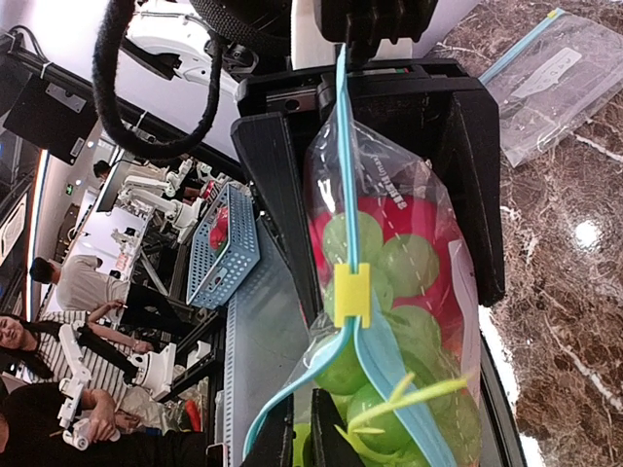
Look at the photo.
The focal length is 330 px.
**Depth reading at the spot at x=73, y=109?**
671 mm

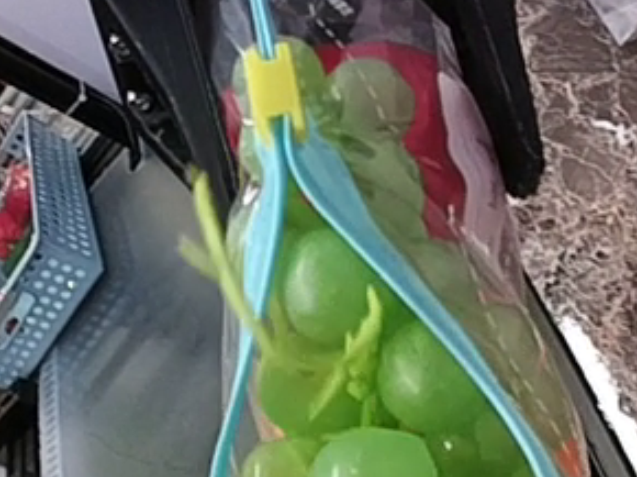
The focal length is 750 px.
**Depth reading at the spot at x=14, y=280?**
672 mm

